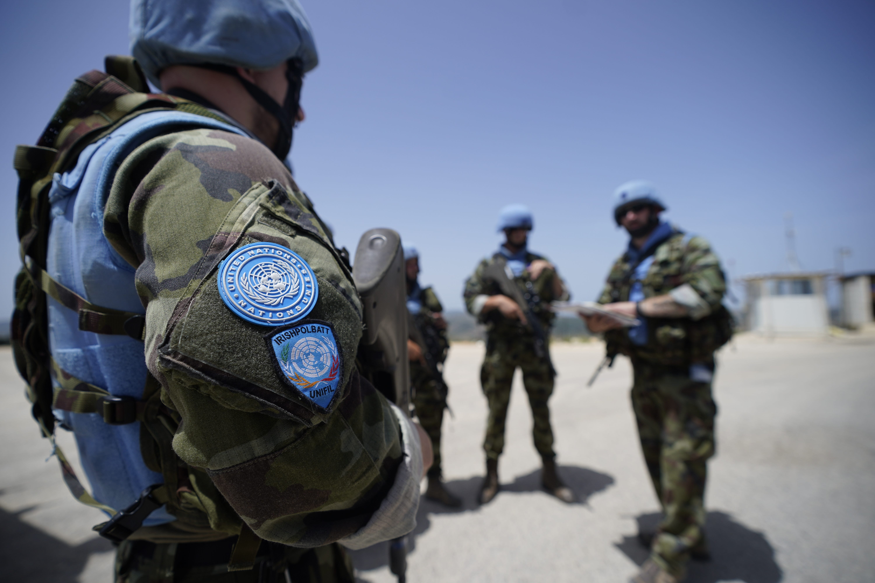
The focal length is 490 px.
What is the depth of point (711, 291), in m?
1.94
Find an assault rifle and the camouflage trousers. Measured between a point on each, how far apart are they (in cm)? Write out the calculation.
Assault rifle: pixel (523, 302), depth ≈ 281.7 cm
Camouflage trousers: pixel (500, 391), depth ≈ 290.2 cm
Difference in the image plane ≈ 54.0 cm
Depth difference = 290.2 − 281.7 = 8.5 cm
Total distance = √(difference in the image plane² + depth difference²) = √(54.0² + 8.5²) = 54.7 cm
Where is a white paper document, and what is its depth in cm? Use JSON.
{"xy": [593, 311], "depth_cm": 222.9}
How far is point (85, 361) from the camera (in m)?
0.86
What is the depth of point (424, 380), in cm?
278.9
